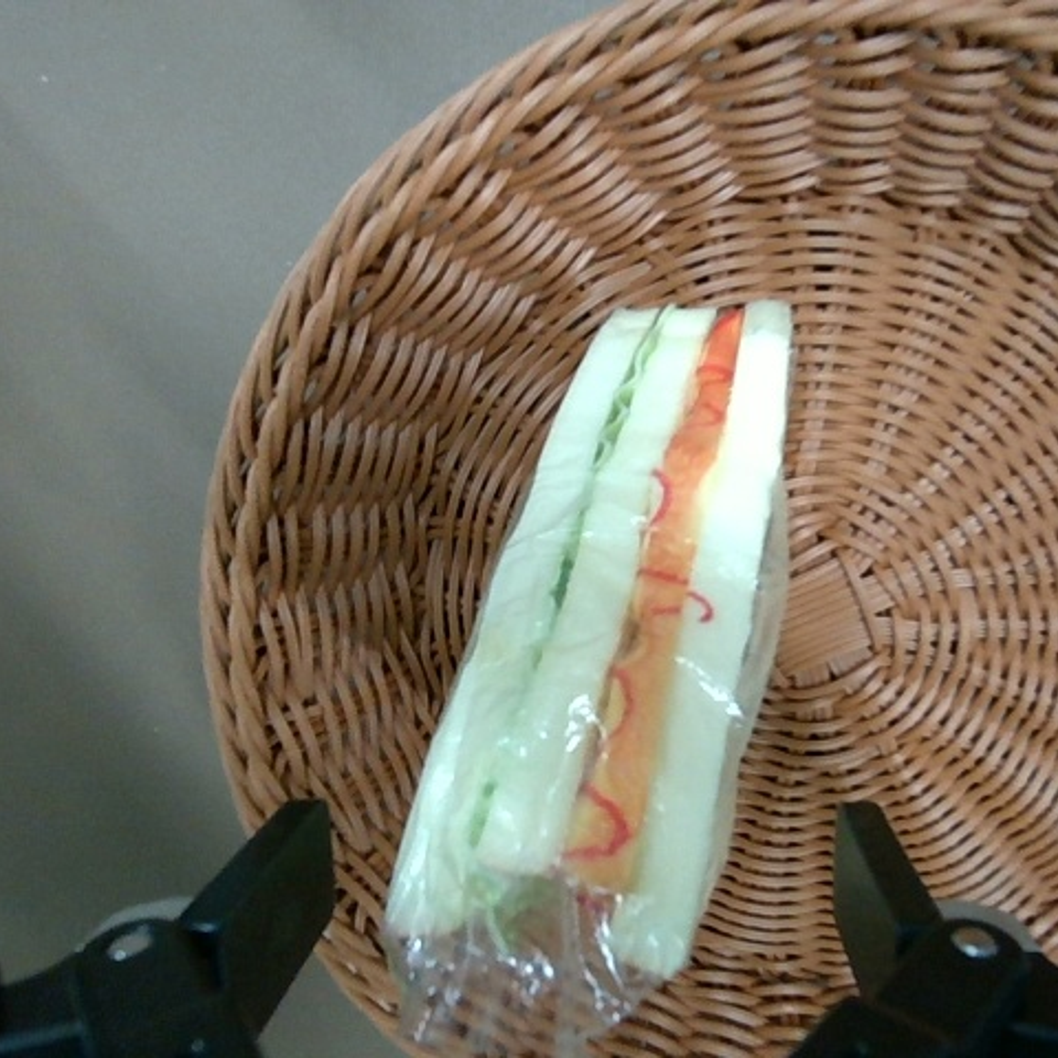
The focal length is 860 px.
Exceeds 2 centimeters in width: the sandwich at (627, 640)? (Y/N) Y
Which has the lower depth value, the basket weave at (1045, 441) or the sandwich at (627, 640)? the sandwich
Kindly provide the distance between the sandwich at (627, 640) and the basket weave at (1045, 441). 5.3 inches
